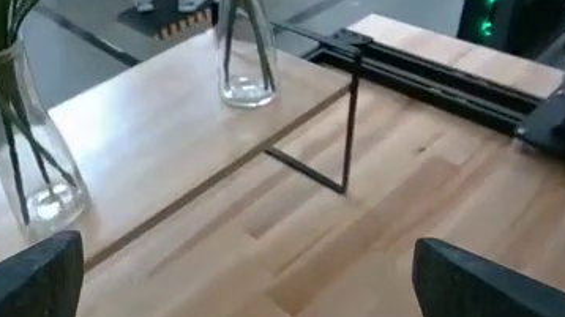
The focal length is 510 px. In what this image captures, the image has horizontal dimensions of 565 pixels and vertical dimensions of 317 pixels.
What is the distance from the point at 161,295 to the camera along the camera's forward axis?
49.2 centimetres

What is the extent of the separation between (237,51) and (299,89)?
7.3 centimetres

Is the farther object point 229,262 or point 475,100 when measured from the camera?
point 475,100

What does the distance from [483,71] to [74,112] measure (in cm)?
57.6

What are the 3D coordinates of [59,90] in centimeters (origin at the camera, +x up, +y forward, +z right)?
(33.2, 237.0, -108.5)

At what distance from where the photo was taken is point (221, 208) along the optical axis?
583 mm

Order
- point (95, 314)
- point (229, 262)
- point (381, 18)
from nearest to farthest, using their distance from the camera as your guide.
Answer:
point (95, 314) → point (229, 262) → point (381, 18)

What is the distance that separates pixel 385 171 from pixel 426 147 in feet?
0.23

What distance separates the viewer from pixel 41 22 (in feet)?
9.73

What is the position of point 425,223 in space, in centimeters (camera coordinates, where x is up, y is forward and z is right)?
(-6.9, 56.5, 14.8)

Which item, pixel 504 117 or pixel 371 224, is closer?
pixel 371 224

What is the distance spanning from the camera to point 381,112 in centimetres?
72.0

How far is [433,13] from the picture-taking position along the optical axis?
275.3 centimetres

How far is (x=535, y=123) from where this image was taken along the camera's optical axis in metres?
0.65

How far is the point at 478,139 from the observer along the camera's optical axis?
26.51 inches

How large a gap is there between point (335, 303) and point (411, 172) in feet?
0.69

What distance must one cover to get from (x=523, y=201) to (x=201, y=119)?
364 millimetres

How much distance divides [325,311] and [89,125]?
0.28 m

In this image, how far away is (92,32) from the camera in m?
2.80

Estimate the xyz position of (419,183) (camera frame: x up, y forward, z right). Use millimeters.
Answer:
(-29, 613, 153)

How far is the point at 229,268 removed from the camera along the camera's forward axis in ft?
1.70

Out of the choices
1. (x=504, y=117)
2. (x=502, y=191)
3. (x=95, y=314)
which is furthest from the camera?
(x=504, y=117)
